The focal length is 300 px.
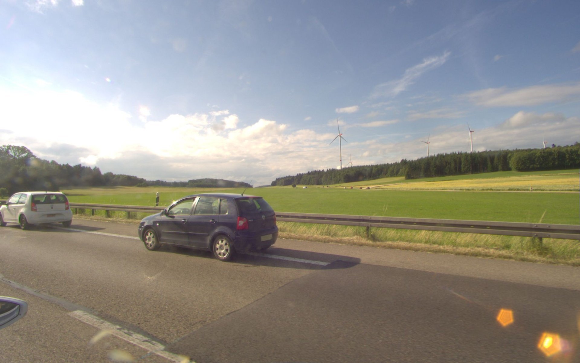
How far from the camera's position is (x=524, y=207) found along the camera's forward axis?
41.4m

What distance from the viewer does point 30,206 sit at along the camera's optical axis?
11.6 m

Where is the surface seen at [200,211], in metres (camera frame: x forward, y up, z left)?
(6.89, -0.54, 2.09)

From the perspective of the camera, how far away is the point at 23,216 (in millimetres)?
11964

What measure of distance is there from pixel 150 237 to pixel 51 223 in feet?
31.1

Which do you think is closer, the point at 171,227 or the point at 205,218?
the point at 205,218

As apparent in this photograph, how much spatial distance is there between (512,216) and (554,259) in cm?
2970

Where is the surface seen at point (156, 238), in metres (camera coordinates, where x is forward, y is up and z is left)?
(7.48, -1.25, 3.37)

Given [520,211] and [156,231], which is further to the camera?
[520,211]

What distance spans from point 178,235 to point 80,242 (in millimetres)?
3910

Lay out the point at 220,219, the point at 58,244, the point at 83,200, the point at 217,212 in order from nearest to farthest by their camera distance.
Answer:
the point at 220,219 → the point at 217,212 → the point at 58,244 → the point at 83,200

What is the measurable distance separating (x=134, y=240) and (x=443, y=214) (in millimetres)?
33895

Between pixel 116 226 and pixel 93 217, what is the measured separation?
476cm

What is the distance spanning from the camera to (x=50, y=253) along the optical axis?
709 centimetres

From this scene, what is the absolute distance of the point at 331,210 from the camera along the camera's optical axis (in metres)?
43.4

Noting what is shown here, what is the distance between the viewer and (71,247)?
7838 millimetres

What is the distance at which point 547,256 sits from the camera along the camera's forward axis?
6535mm

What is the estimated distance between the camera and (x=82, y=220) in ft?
48.3

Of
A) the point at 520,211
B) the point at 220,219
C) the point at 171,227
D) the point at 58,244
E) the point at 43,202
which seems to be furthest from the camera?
the point at 520,211

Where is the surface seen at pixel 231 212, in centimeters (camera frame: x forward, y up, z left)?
(639, -53, 127)

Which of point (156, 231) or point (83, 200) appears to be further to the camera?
point (83, 200)

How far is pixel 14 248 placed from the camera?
777cm

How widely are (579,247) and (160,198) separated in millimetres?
16059
